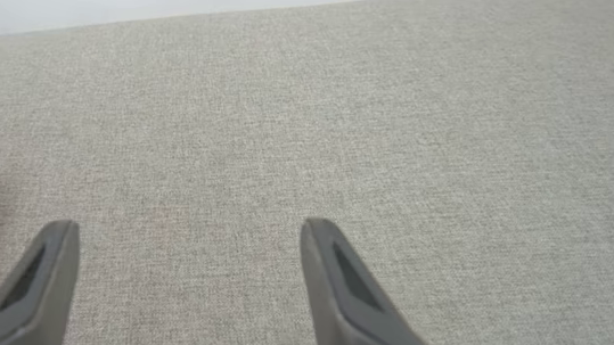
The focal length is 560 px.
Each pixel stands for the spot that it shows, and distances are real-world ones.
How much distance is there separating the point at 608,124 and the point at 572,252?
0.300ft

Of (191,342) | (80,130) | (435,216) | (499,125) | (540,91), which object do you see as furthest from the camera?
(540,91)

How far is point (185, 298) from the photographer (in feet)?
0.632

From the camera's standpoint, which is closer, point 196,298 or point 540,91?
point 196,298

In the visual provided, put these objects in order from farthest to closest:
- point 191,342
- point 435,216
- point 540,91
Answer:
point 540,91 → point 435,216 → point 191,342

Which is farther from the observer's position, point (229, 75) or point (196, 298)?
point (229, 75)

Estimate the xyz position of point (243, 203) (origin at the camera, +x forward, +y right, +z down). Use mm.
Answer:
(228, -27, 13)

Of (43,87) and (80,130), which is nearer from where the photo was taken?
(80,130)

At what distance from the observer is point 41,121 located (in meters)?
0.263

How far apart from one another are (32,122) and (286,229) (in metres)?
0.145

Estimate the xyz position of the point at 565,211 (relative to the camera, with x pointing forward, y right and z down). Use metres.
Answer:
(0.240, 0.100, 0.015)

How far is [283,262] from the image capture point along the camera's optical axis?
0.208 metres

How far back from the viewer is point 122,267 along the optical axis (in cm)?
20.0

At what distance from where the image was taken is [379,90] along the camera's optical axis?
29.7cm

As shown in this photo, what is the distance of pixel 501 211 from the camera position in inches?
9.30

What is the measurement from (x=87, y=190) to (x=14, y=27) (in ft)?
1.229

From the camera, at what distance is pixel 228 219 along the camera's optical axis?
8.69 inches

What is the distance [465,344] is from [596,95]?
0.575 ft

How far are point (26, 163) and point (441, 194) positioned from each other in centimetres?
18.2

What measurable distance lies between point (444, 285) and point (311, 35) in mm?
195

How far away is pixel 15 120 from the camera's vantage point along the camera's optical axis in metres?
0.265

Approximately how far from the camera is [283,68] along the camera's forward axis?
312 mm

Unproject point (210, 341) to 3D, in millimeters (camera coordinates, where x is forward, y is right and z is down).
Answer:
(183, -32, 56)
